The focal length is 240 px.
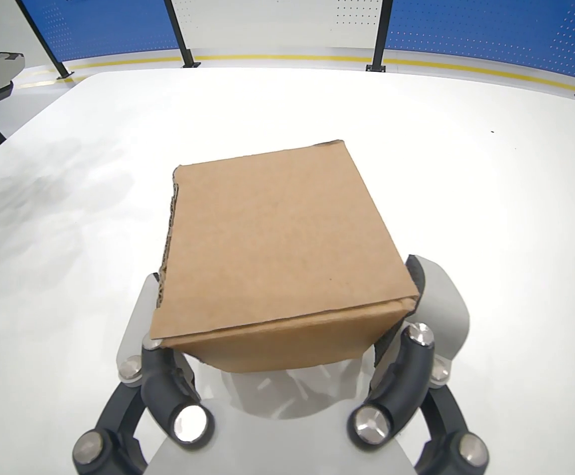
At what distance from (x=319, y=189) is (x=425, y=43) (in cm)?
199.1

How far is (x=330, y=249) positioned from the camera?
87 mm

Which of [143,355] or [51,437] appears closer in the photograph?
[143,355]

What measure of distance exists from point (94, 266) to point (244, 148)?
185 millimetres

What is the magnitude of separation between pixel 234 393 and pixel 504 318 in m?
0.178

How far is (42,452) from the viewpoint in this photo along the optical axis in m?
0.124

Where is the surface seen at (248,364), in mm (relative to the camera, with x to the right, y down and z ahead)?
(-18, 58, 107)

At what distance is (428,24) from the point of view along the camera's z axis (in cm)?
136.9

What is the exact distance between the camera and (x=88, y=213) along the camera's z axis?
0.238 meters

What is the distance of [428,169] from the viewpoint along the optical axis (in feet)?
0.768

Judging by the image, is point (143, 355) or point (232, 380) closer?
point (143, 355)

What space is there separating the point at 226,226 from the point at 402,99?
33.6 cm

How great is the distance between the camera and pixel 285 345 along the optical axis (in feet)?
0.293

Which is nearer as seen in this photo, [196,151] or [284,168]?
[284,168]

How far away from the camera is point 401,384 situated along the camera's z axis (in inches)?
2.47

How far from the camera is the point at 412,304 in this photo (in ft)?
0.245

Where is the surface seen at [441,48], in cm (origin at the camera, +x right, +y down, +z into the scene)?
(96.7, -118.8, 144.7)

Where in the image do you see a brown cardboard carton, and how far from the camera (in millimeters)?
(273, 244), 89 millimeters
